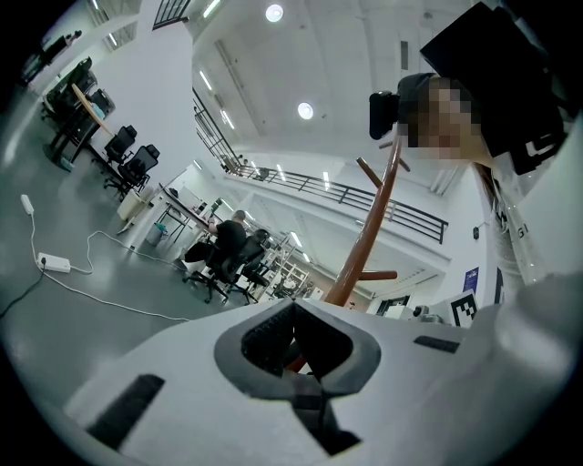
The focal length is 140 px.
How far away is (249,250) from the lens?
6.003ft

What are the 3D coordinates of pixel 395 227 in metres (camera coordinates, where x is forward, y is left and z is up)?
(2.477, -2.131, 0.093)

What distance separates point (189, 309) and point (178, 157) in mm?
3966

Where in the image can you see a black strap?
(310,404)

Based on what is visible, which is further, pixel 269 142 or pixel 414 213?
pixel 269 142

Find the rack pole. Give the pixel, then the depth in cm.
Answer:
(370, 227), 23.5 cm

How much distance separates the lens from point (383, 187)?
269 millimetres

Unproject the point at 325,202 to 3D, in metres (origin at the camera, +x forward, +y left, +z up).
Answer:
(3.285, -0.798, 0.737)

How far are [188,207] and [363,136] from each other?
536.6cm

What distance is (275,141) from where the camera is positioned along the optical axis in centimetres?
625.7

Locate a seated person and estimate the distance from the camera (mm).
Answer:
[228,241], 1679 mm

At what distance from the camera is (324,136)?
4682 millimetres

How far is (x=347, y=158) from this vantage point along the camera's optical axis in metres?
4.71

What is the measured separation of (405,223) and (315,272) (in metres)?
4.69

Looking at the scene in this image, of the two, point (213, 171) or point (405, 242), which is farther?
point (213, 171)

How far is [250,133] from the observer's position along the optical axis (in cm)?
653.8

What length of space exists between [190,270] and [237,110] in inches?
307.38

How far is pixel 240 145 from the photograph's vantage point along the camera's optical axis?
735.8 centimetres

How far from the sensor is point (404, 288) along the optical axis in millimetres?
3596

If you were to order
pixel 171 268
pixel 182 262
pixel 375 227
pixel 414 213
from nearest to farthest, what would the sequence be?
1. pixel 375 227
2. pixel 171 268
3. pixel 182 262
4. pixel 414 213
